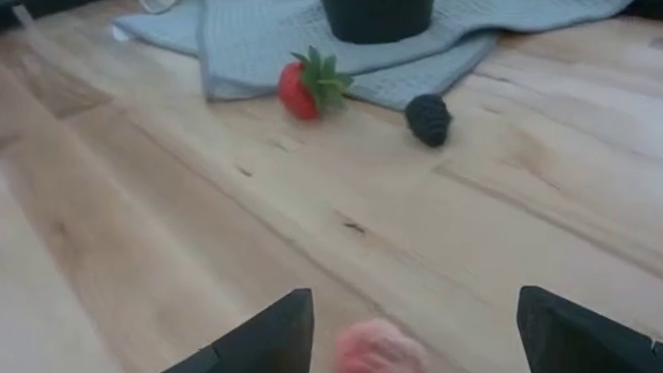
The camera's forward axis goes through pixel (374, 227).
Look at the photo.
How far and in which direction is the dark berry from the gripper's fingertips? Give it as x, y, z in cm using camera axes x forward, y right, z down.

(11.2, 1.5, -7.7)

